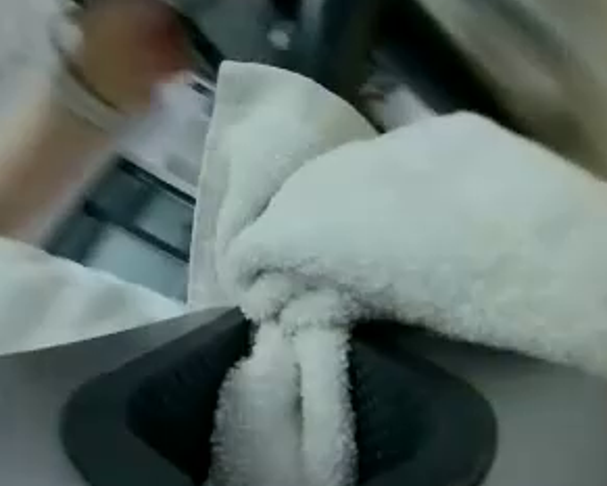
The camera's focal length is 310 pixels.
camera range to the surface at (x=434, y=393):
6.8 cm
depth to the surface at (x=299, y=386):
9.6 cm
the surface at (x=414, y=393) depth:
7.2 cm
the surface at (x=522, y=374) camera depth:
6.7 cm
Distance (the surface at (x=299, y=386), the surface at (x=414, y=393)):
3.6 cm
